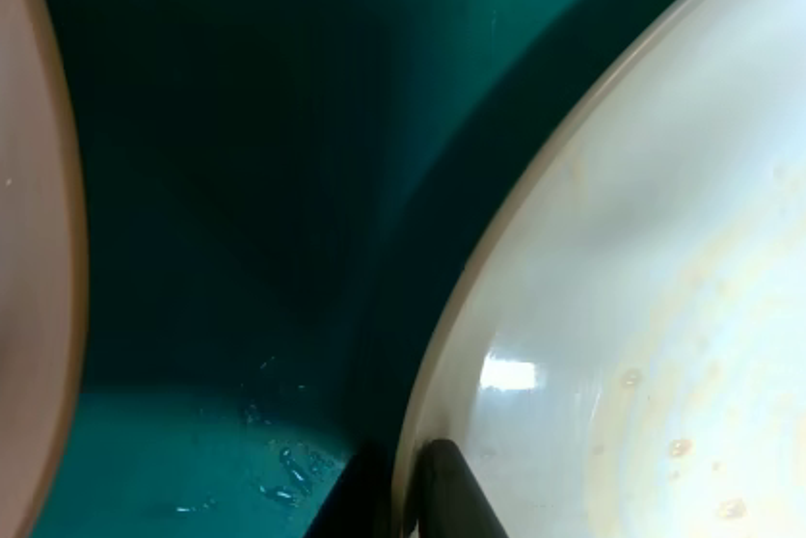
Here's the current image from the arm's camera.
- In this wrist-cam shot, is the white plate at x=735, y=297 on the left or the right side of the fingers?
= right
- what depth is the white plate at x=735, y=297 at
In millimeters, please.
= 94
